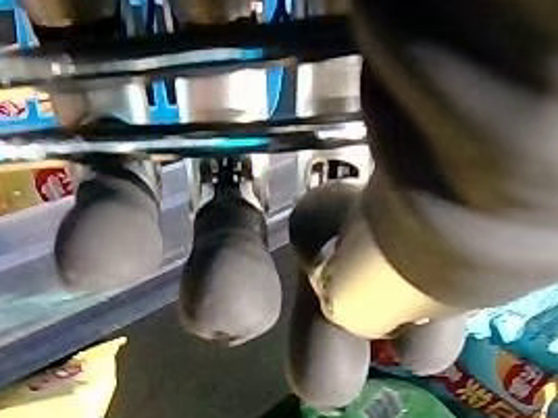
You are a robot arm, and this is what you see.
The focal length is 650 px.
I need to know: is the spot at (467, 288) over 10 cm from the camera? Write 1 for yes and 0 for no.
0
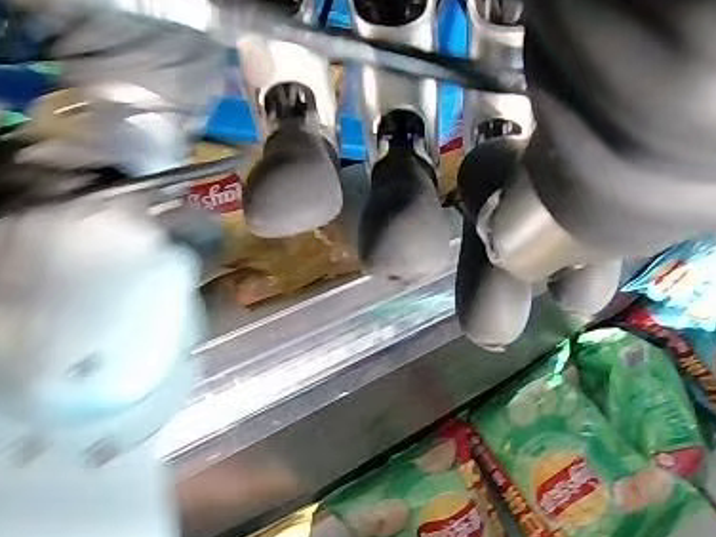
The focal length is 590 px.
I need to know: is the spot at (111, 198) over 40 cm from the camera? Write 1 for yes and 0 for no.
0
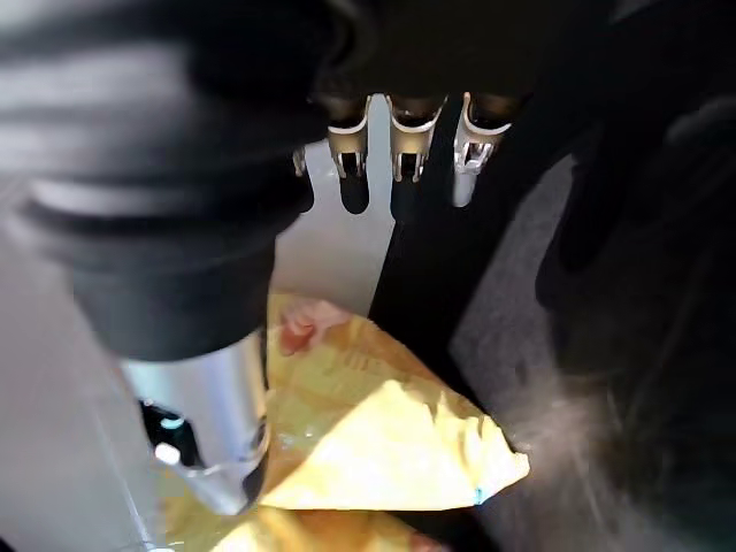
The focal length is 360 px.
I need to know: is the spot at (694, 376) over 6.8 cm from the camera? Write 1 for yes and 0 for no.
1
